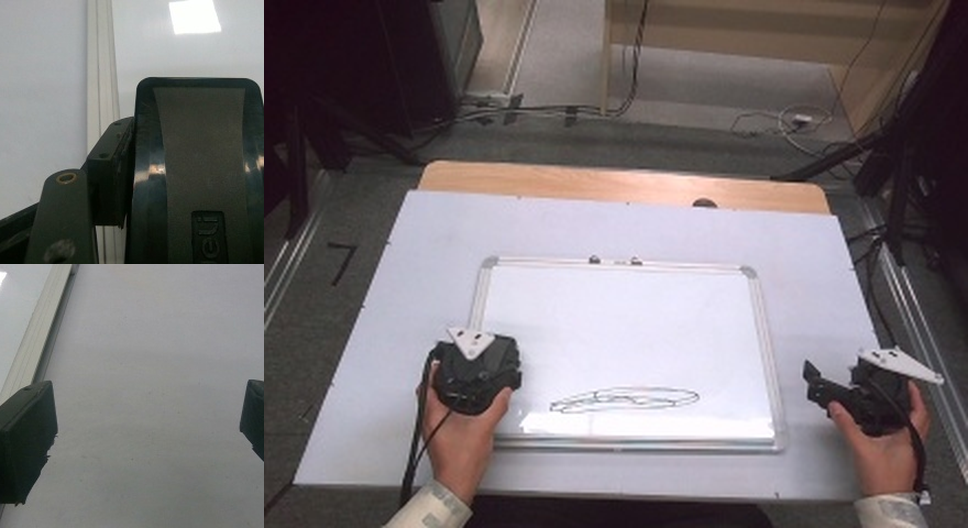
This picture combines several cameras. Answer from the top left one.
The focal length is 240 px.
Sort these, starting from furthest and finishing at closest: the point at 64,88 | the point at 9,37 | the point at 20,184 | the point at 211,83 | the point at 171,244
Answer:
the point at 9,37 > the point at 64,88 > the point at 20,184 > the point at 211,83 > the point at 171,244

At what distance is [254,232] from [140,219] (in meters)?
0.03

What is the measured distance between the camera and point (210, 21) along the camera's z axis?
0.543ft

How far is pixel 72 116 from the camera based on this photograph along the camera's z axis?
0.15 m

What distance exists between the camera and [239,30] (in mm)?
159

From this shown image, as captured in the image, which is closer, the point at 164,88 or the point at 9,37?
the point at 164,88

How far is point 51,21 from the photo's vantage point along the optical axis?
19.2 centimetres

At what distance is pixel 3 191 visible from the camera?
5.16 inches

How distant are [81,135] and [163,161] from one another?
0.07 meters

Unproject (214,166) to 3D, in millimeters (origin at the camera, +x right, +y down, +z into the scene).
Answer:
(27, 11, 74)

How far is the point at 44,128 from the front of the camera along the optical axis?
0.15 meters

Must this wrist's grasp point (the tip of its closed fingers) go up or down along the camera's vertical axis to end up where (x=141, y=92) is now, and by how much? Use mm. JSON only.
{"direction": "up", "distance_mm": 22}

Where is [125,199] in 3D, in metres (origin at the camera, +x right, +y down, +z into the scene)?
(-0.002, 0.022, 0.080)

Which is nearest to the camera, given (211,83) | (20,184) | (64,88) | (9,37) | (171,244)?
(171,244)

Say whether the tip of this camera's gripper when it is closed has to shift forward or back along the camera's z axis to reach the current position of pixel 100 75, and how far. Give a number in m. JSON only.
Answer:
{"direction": "forward", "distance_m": 0.036}

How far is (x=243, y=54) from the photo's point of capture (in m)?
0.15

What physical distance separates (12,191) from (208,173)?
4.02 inches

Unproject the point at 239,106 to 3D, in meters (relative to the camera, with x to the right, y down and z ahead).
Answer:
(0.041, -0.010, 0.085)

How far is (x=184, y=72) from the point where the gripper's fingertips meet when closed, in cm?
5.7

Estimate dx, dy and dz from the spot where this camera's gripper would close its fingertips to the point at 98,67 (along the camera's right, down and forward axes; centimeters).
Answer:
(-4.9, -4.6, 4.1)

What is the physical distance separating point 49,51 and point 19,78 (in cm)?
2.8

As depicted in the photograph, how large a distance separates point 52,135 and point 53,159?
0.050ft

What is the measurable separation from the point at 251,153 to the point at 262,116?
1.7cm

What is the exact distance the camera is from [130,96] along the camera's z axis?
141 millimetres

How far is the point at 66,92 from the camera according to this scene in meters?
0.16

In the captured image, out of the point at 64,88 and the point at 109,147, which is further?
the point at 64,88

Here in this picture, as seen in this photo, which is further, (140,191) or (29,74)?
(29,74)
